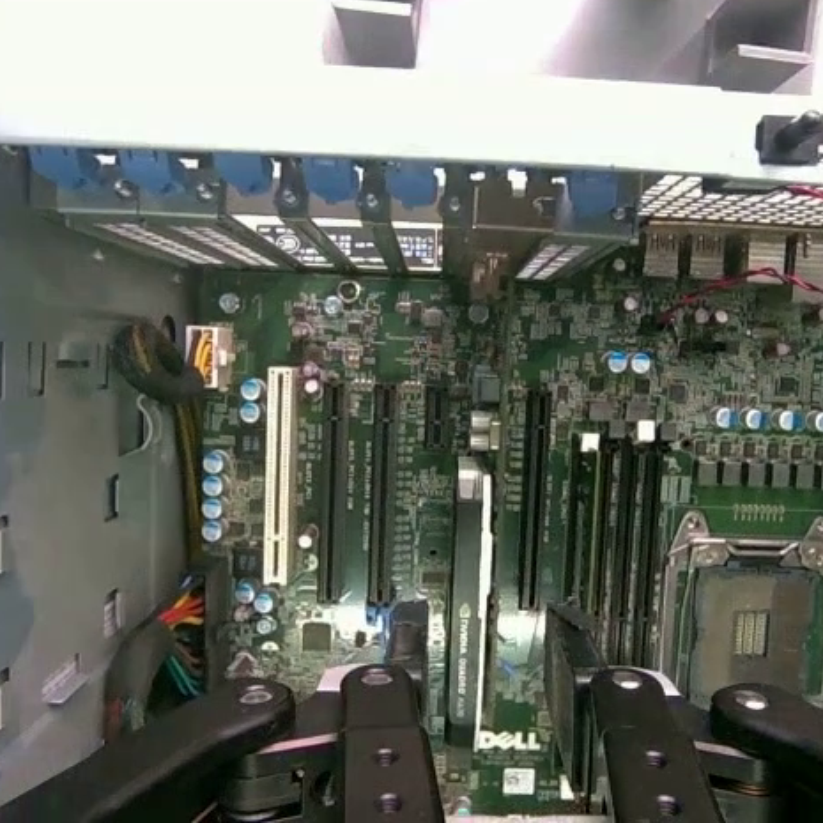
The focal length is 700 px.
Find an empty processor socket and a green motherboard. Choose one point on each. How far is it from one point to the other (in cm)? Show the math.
Empty processor socket: pixel (753, 622), depth ≈ 29.3 cm
Green motherboard: pixel (742, 344), depth ≈ 28.6 cm
Gap across the image ≈ 11.7 cm
Depth gap = 29.3 − 28.6 = 0.7 cm
Total distance = √(gap across the image² + depth gap²) = √(11.7² + 0.7²) = 11.7 cm
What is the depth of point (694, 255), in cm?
26.8
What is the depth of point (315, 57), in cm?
29.4
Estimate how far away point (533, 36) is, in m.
0.29
